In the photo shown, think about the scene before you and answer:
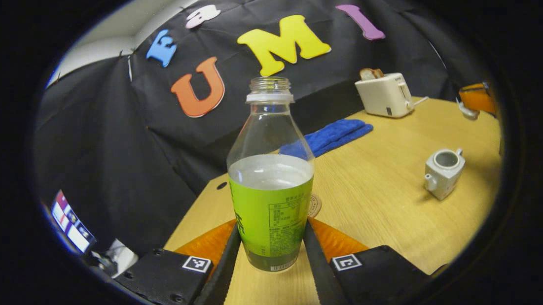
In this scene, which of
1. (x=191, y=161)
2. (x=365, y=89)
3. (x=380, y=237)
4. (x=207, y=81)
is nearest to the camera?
(x=380, y=237)

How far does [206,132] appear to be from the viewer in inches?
27.50

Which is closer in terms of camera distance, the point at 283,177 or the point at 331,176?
the point at 283,177

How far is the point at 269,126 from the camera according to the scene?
3.78 inches

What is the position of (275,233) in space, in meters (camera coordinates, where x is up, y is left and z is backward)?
(-0.064, -0.003, -0.097)

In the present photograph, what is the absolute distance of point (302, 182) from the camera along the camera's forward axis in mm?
93

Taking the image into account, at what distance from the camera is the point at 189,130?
70.6 centimetres

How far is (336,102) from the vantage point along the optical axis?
1.884ft

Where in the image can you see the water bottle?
(270, 183)

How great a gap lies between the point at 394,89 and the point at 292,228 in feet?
1.661

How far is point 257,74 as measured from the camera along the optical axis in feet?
1.887

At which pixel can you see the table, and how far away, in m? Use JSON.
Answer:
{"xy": [378, 192], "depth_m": 0.204}

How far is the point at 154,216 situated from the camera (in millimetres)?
579

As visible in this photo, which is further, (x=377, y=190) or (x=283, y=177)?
(x=377, y=190)

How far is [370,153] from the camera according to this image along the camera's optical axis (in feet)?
1.025

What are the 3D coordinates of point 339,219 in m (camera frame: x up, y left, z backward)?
(-0.114, -0.104, -0.204)

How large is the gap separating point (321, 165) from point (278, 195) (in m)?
0.322

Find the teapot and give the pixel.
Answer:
(443,172)

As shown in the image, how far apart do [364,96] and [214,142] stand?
0.685m

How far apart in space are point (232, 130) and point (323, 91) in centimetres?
42.7
